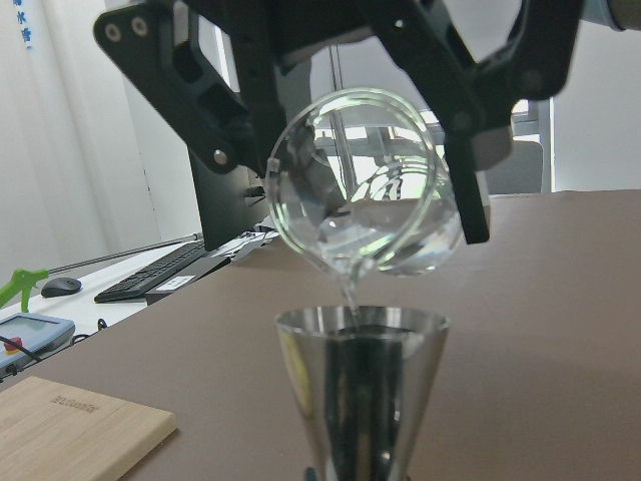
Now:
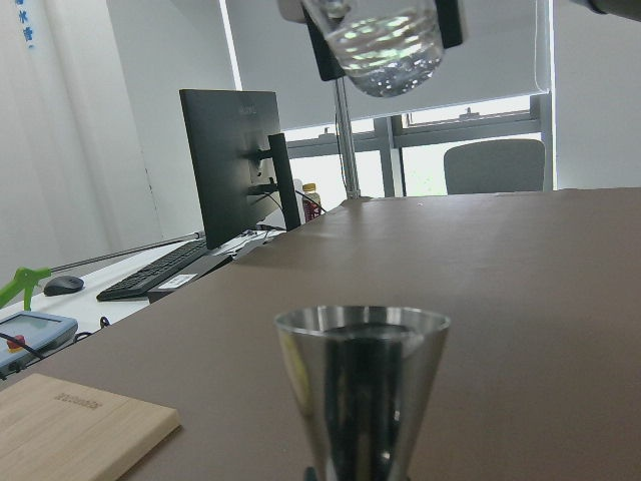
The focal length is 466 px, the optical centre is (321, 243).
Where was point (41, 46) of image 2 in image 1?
[40, 47]
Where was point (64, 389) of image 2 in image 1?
[61, 392]
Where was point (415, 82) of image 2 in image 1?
moved
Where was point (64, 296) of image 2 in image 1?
[62, 297]
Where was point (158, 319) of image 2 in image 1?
[156, 320]
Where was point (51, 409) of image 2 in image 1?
[48, 412]
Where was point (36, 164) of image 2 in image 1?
[34, 166]
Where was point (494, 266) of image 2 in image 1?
[493, 268]
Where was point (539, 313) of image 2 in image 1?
[538, 315]
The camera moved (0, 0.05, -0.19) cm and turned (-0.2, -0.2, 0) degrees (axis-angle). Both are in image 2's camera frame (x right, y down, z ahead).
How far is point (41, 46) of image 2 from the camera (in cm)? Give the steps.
Same point in image 1: (40, 47)
Lens distortion: small
Without the rotation = (40, 47) rotated by (0.2, 0.2, 0) degrees = (42, 45)
Disparity in x = 42 − 41 = 1 px, too small to triangulate
Depth by eye ≈ 223.1 cm
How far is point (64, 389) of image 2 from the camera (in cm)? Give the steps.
Same point in image 1: (61, 392)
Lens distortion: small
Without the rotation = (61, 392) rotated by (0.2, 0.2, 0) degrees = (63, 390)
Disparity in x = 63 − 64 = -1 px, too small to triangulate
Depth by eye ≈ 50.8 cm
